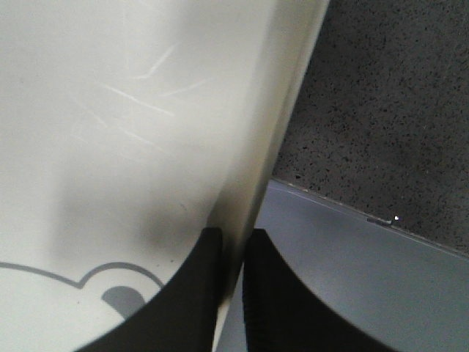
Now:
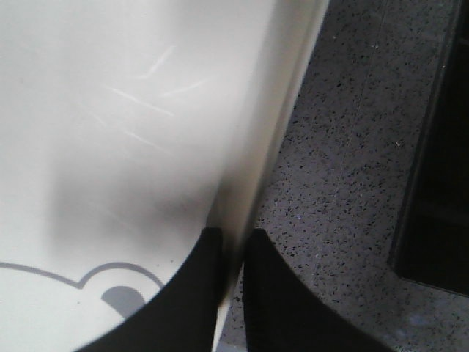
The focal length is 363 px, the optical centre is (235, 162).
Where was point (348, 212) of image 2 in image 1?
[457, 89]
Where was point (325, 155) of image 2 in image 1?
[439, 33]
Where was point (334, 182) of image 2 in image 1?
[446, 60]
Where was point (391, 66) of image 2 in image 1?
out of view
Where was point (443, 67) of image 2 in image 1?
out of view
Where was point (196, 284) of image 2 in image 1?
on the gripper
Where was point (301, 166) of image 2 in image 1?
[417, 41]
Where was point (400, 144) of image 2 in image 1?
out of view
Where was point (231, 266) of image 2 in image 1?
on the gripper
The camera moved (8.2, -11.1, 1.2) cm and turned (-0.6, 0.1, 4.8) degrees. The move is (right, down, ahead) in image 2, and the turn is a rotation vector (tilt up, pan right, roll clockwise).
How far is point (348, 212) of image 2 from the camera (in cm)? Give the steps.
In image 1: (457, 89)
Lens distortion: small
Without the rotation = (457, 89) rotated by (0.6, -0.1, -4.8) degrees = (450, 67)
Disparity in y = 67 - 212 = -145 px
Pixels from centre = 67 - 162 = -95 px
Depth = (focal length * move down - pixels from centre * move ahead) / disparity = (363 * (-11.1) - (-95) * 1.2) / (-145) = (-4029.3 - (-114)) / (-145) = -3915.3 / (-145) = 27.0 cm
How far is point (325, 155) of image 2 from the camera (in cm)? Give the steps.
In image 1: (439, 33)
Lens distortion: small
Without the rotation = (439, 33) rotated by (0.6, -0.1, -4.8) degrees = (427, 12)
Disparity in y = 12 - 155 = -143 px
Pixels from centre = 12 - 162 = -150 px
Depth = (focal length * move down - pixels from centre * move ahead) / disparity = (363 * (-11.1) - (-150) * 1.2) / (-143) = (-4029.3 - (-180)) / (-143) = -3849.3 / (-143) = 26.9 cm
